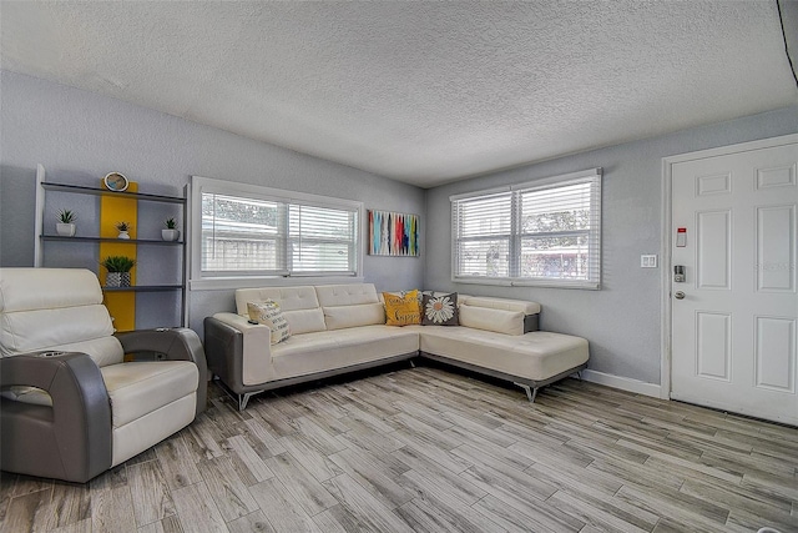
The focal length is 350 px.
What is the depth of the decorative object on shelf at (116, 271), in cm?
282.8
